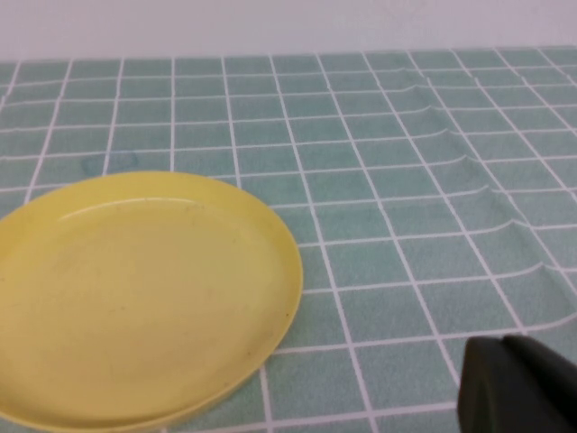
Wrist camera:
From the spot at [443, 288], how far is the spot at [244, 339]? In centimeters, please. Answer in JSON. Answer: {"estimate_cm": 11.8}
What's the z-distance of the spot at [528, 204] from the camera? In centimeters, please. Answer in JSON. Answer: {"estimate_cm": 37.4}
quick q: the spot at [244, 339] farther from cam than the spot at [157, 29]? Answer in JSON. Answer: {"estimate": false}
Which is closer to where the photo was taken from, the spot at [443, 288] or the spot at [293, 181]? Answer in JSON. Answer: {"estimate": "spot at [443, 288]"}
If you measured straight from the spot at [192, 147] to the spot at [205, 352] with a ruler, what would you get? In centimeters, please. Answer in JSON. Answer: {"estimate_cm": 18.1}
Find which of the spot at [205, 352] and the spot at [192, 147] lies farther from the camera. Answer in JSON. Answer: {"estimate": "spot at [192, 147]"}
